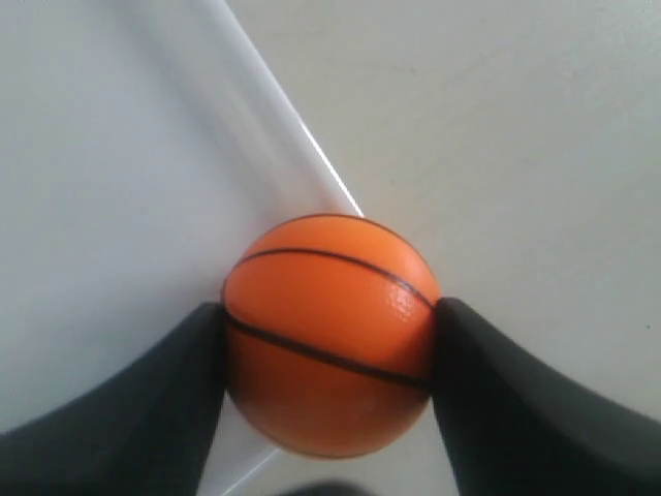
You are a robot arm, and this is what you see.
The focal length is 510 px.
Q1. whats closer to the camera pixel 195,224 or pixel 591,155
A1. Pixel 195,224.

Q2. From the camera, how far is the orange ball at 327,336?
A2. Roughly 103 millimeters.

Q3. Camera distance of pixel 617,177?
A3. Roughly 187 millimeters.

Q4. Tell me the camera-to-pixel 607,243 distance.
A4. Roughly 187 millimeters.

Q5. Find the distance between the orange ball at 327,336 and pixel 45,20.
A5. Roughly 115 millimeters.

